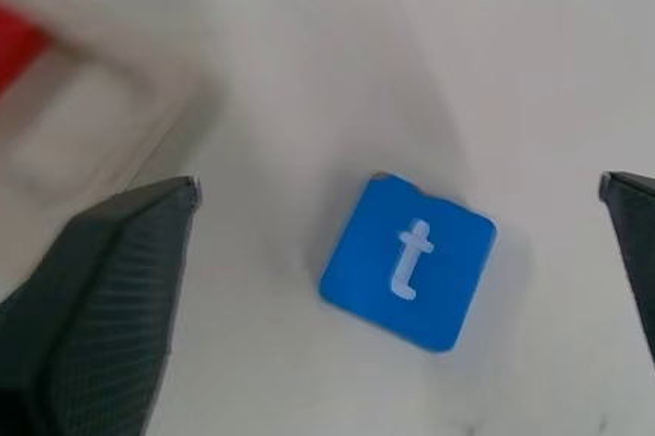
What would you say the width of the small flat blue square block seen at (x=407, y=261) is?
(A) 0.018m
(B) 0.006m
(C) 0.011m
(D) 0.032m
D
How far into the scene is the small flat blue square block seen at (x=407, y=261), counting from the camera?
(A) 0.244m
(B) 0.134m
B
